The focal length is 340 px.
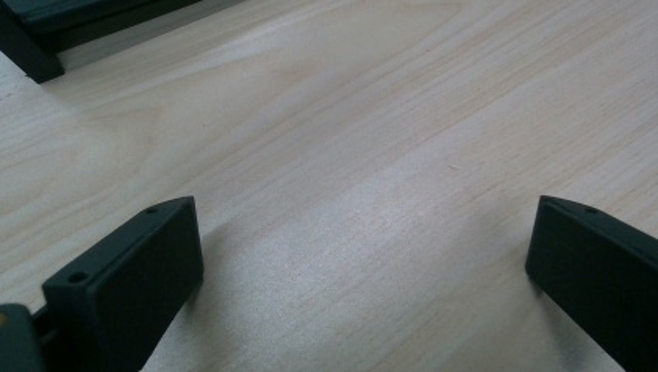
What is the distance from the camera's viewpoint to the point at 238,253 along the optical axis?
0.433 ft

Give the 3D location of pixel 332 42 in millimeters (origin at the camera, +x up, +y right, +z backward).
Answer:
(78, 2, -184)

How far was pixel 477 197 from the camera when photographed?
141mm

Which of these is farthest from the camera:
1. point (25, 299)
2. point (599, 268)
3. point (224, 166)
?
point (224, 166)

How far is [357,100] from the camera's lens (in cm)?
16.5

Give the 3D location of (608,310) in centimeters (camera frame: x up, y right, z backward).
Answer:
(-2.7, 6.1, -7.4)

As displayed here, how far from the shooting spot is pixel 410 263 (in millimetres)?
130

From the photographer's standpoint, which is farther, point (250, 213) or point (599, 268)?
point (250, 213)

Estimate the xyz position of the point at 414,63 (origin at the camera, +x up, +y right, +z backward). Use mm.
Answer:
(64, 45, -176)

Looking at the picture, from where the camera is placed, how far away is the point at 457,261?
0.426ft

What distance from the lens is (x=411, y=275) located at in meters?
0.13

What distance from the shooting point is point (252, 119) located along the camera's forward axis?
0.16m

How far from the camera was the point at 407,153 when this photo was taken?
15.2 cm

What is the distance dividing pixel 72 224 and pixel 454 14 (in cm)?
21.7

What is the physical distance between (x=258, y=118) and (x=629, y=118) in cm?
17.5

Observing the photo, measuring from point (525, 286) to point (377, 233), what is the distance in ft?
0.18

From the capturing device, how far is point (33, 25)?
16.1 centimetres

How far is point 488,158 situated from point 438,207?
0.03 m

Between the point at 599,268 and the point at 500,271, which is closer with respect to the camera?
the point at 599,268

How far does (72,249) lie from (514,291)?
0.526 feet

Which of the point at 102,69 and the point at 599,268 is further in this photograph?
the point at 102,69

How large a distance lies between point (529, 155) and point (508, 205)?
0.094ft

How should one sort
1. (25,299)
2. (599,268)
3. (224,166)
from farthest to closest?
(224,166) → (25,299) → (599,268)
